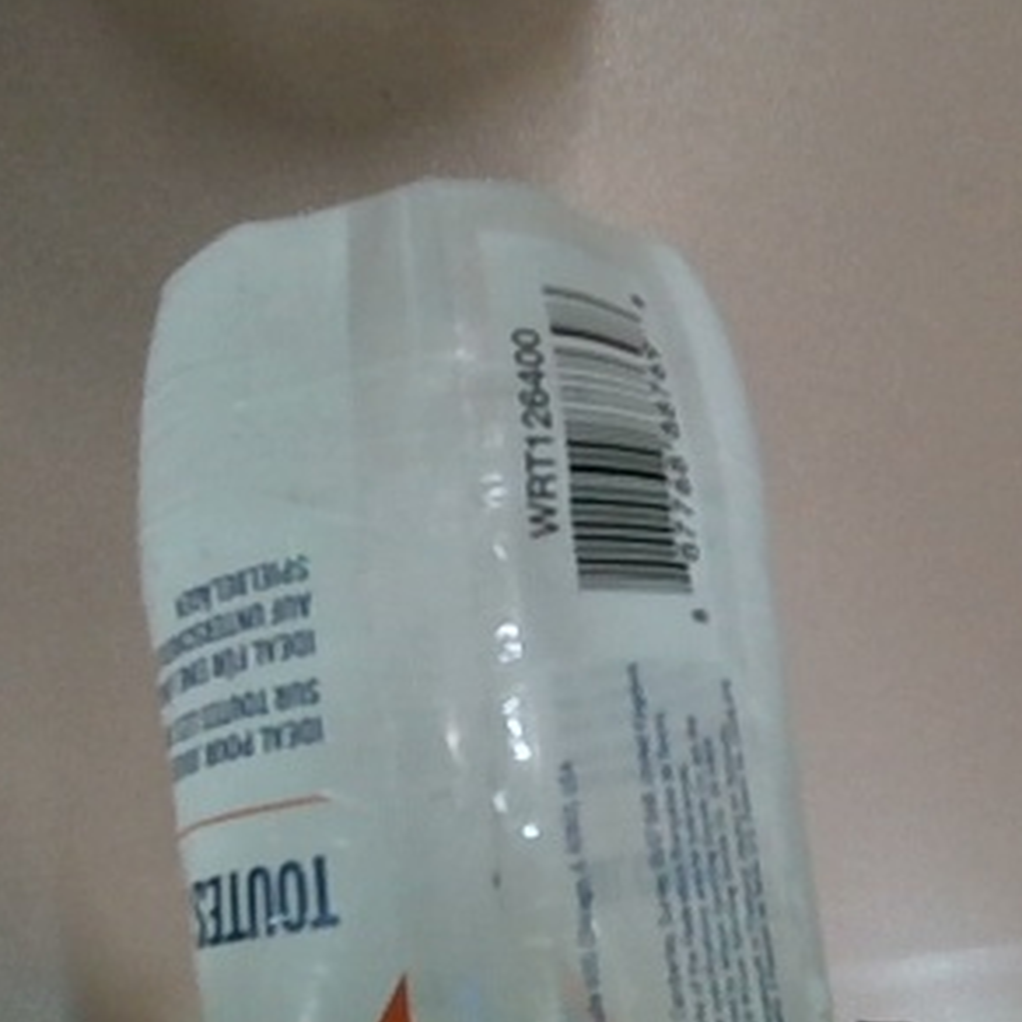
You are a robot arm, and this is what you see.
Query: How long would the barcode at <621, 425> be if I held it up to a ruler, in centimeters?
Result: It measures roughly 2.9 centimeters.
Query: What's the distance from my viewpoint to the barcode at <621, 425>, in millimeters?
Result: Around 133 millimeters.
